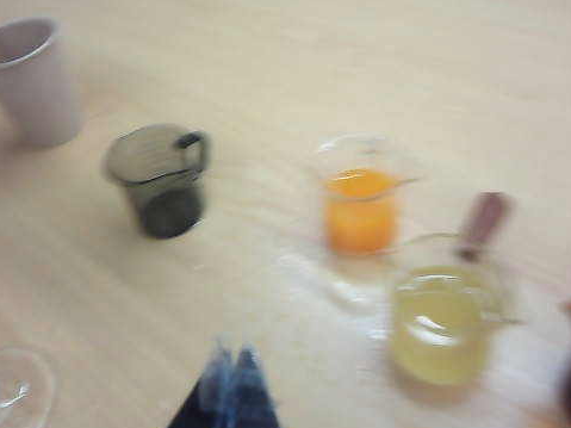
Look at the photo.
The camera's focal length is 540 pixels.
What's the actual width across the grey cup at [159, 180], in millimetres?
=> Best guess: 59 mm.
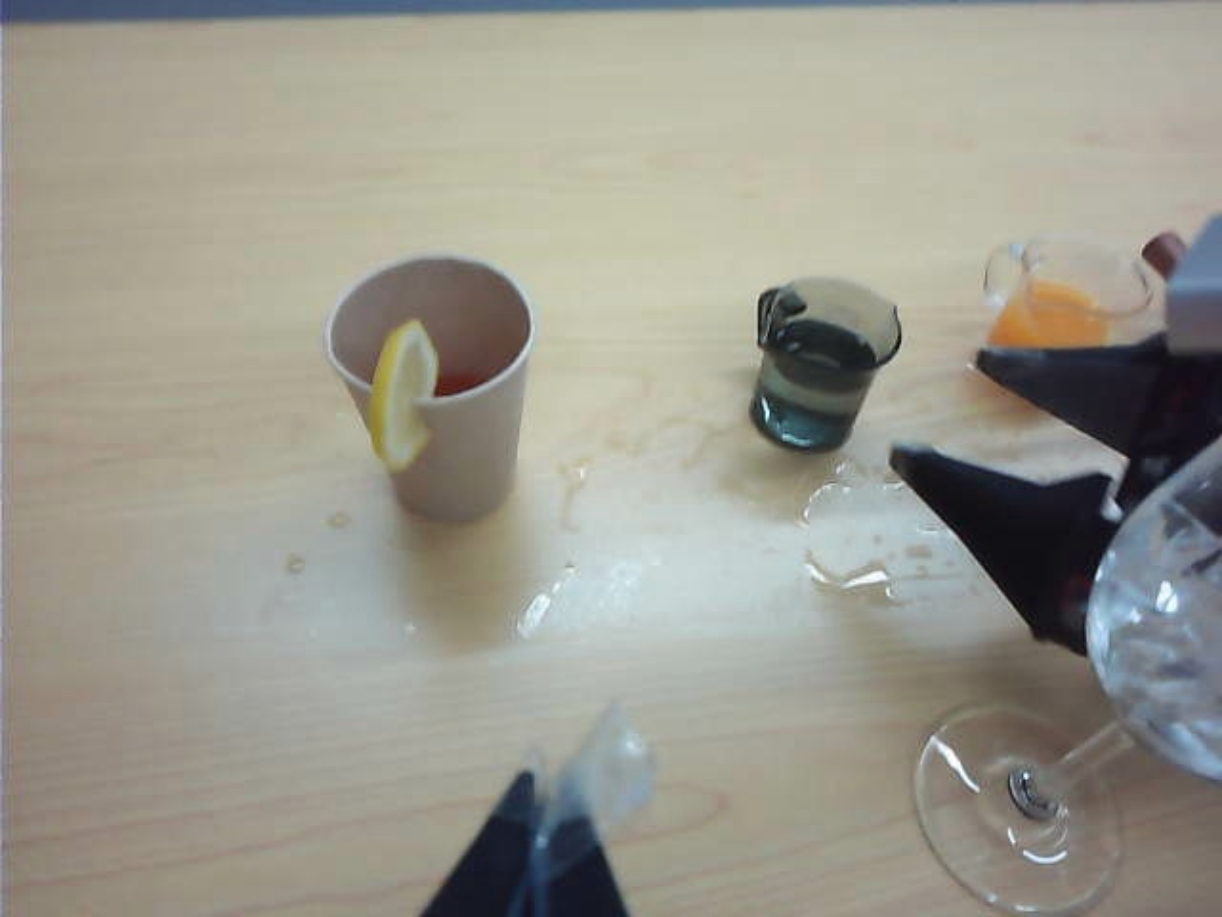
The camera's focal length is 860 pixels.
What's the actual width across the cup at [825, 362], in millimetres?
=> Best guess: 52 mm.
